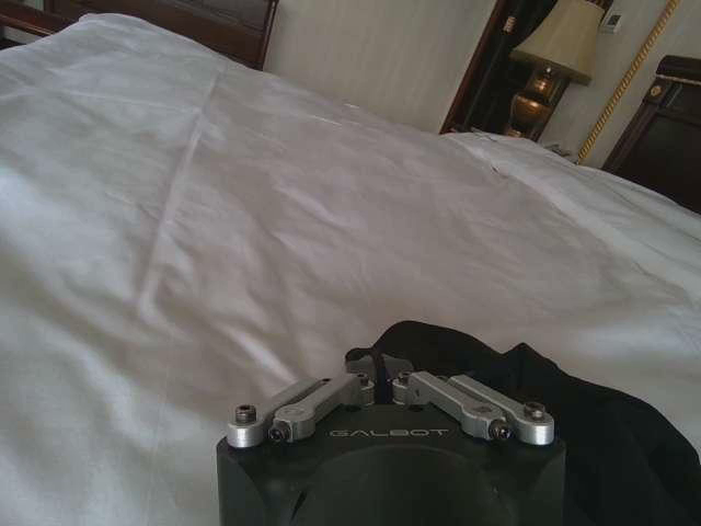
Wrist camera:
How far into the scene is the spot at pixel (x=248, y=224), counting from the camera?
0.379 m
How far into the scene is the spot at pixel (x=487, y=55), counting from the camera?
3.249 m
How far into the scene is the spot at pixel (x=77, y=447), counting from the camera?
0.168 m
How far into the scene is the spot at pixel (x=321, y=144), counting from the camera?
0.735 m
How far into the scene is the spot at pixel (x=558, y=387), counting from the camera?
0.294 m
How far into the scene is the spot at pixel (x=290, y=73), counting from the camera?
3.125 m
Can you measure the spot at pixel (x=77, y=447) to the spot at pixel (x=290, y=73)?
3.328 m
